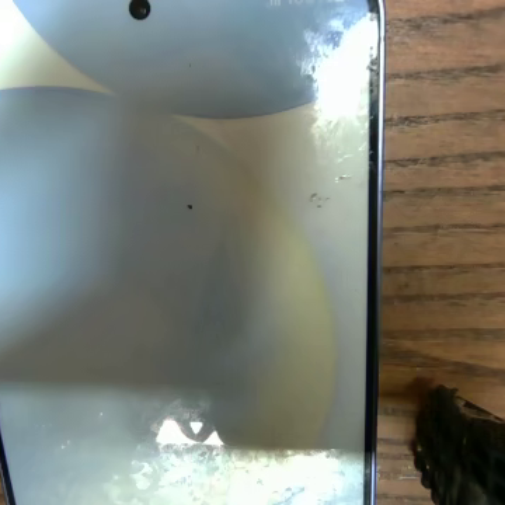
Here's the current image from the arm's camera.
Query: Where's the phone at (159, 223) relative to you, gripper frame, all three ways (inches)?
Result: left by 0.4, up by 1.6, forward by 0.3
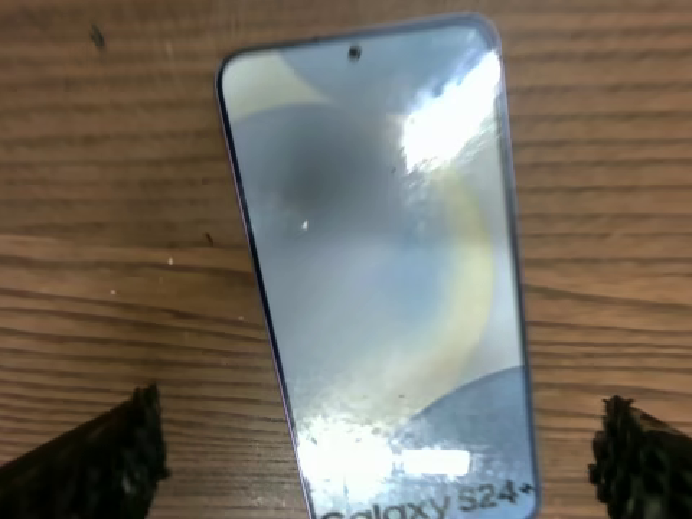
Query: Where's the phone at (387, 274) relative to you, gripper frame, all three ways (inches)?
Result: right by 0.0, up by 0.3, forward by 2.0
